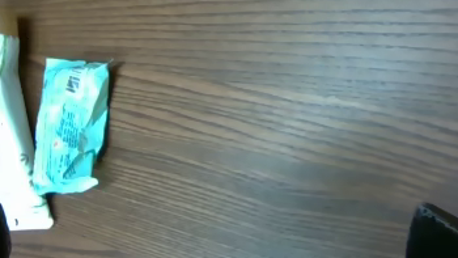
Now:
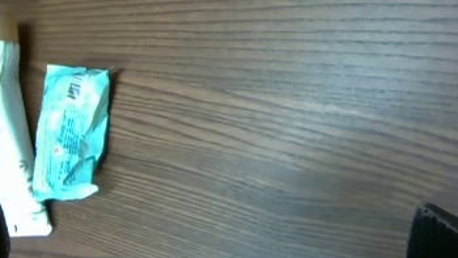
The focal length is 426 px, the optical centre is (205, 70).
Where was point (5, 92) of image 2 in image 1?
[5, 86]
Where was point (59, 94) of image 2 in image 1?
[58, 88]
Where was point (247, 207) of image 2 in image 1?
[248, 200]
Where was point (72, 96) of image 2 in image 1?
[71, 89]
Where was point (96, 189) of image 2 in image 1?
[96, 182]
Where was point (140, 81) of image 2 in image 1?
[140, 74]
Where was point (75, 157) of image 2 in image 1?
[74, 151]
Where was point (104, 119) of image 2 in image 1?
[103, 113]
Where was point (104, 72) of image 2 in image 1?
[103, 65]
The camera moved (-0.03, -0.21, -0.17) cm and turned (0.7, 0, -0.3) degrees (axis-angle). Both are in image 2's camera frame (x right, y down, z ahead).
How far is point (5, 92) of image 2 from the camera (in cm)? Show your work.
Match in image 1: (5, 86)
Lens distortion: small
Without the rotation = (5, 86) rotated by (-0.7, 0, 0.3) degrees = (5, 90)
Shift in y = 90 - 92 = -2 px, too small to triangulate
Depth by eye: about 38.8 cm
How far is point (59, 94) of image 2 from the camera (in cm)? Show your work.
Match in image 1: (58, 88)
Lens distortion: small
Without the rotation = (58, 88) rotated by (-0.7, 0, 0.3) degrees = (58, 92)
Shift in y = 92 - 94 = -2 px, too small to triangulate
Depth by eye: about 36.8 cm
